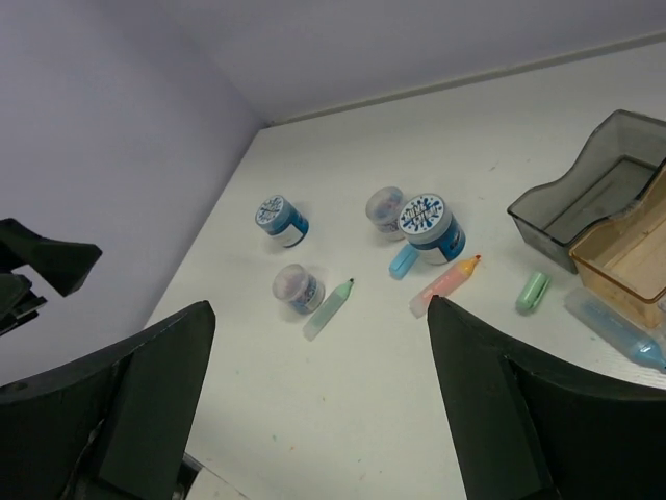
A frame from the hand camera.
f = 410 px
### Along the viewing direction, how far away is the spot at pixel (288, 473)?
About 19.4 inches.

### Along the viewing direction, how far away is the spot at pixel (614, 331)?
About 14.6 inches.

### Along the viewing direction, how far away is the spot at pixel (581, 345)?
About 15.4 inches.

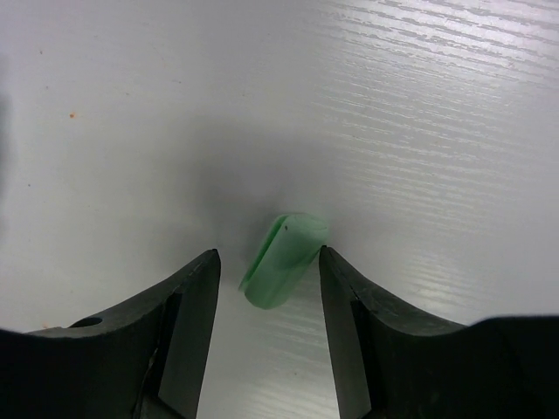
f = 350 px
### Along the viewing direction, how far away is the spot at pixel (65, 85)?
About 5.7 inches.

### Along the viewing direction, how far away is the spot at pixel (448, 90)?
About 5.0 inches.

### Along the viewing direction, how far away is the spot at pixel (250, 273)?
About 6.0 inches.

